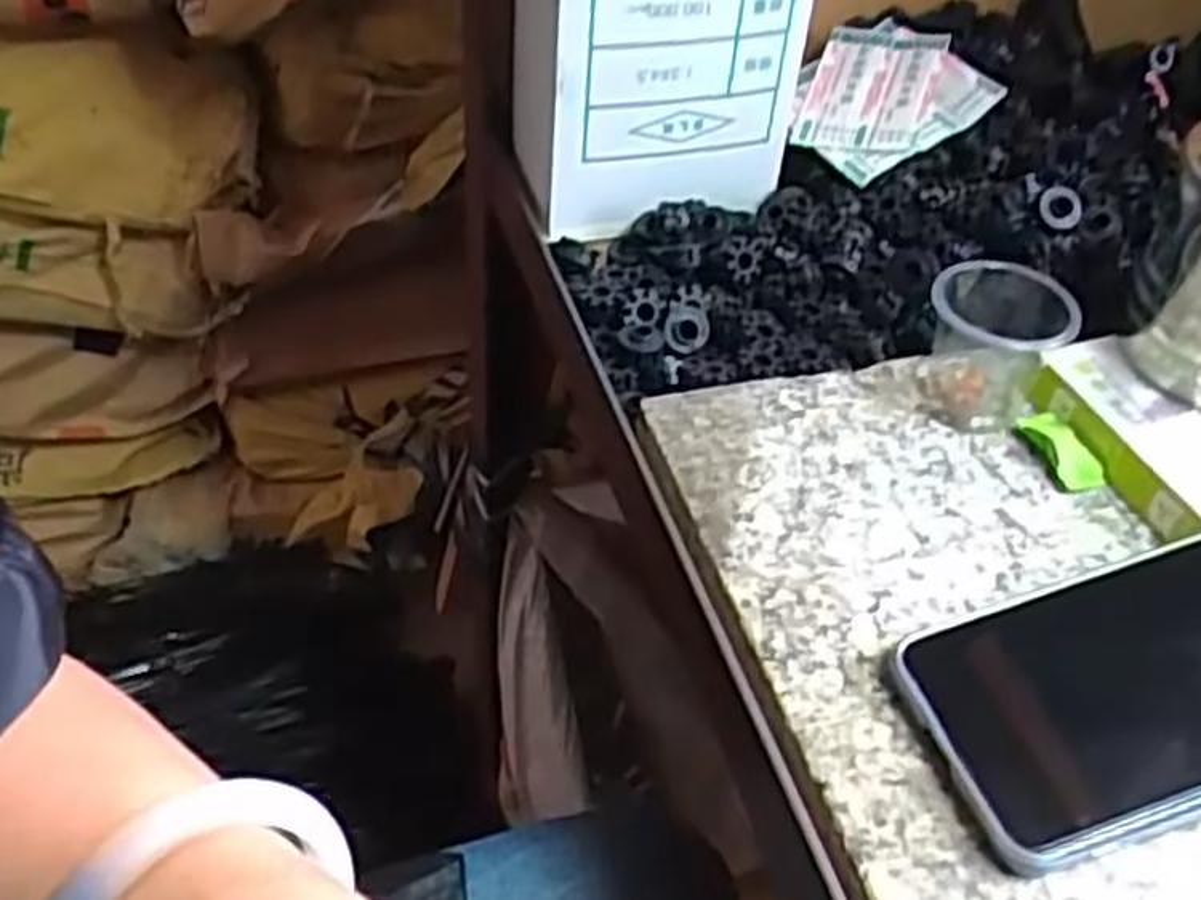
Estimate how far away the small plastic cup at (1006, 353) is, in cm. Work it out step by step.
Edges: (998, 260), (998, 429)
True size ≈ 6.1 cm
Apparent size = 429 - 260 = 169 px
Focal length ≈ 1160 px
Depth = focal length * true size / apparent size = 1160 * 6.1 / 169 = 41.9 cm
